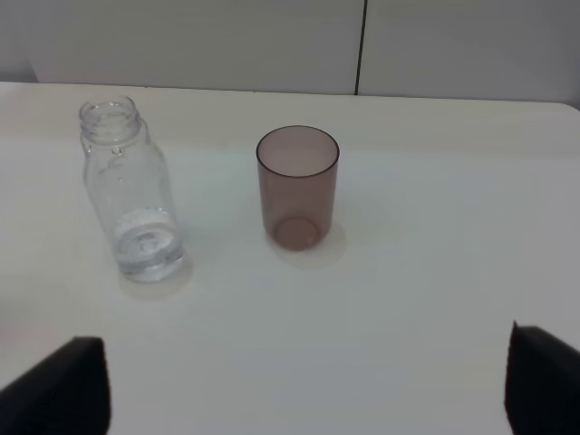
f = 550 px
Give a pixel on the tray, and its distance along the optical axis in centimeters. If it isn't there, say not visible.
not visible
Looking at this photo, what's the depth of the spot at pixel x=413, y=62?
69 cm.
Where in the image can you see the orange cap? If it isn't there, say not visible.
not visible
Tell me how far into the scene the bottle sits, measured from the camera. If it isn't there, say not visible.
42 cm.
